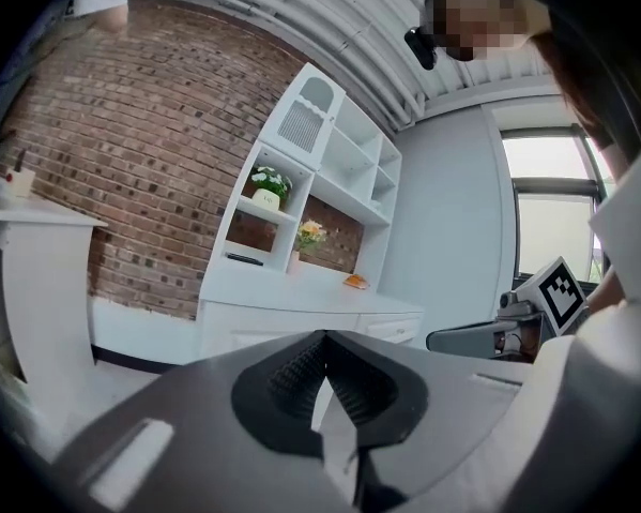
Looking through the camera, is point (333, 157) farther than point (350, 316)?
Yes

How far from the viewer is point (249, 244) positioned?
86.2 cm

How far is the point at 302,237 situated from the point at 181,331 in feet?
2.548

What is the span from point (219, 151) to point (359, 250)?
1248mm

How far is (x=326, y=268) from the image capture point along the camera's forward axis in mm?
1107

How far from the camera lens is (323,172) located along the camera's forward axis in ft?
3.357

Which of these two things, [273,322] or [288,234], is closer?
[273,322]

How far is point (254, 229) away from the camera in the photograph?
34.25 inches

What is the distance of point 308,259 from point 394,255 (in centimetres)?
76.4

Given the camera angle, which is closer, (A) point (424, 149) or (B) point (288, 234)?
(B) point (288, 234)

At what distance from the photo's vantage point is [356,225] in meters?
1.361

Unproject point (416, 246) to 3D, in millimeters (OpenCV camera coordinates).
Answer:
(786, -77, 1200)

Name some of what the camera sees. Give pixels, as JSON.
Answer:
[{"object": "red brick wall", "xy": [112, 176]}]

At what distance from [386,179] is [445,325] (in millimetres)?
1122

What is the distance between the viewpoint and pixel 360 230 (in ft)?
4.561

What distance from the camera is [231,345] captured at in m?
0.256

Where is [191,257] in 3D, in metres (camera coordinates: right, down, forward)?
(-0.660, 0.008, 0.702)

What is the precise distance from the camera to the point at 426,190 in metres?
1.226
